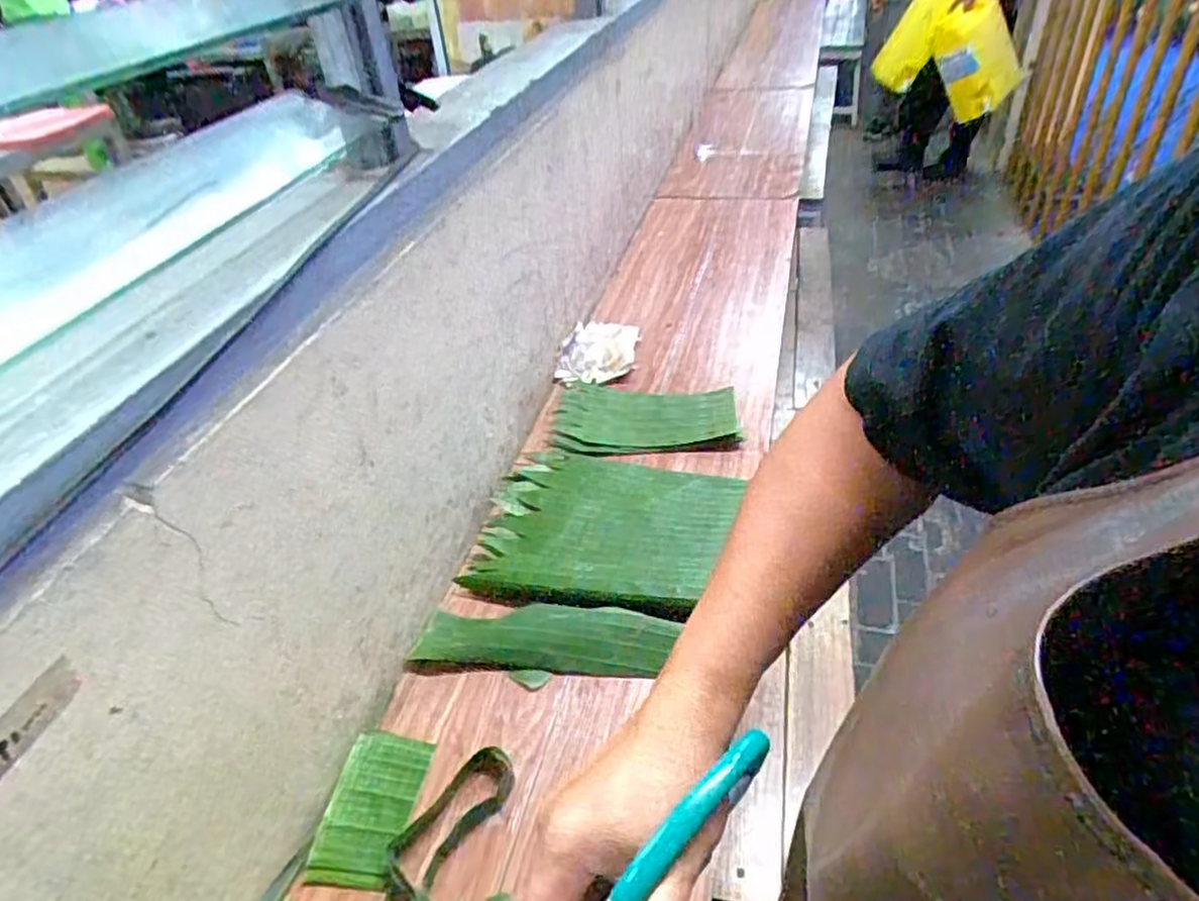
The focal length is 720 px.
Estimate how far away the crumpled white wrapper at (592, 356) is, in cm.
108.2
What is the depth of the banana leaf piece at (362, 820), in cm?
58.5
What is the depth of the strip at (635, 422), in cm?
94.5
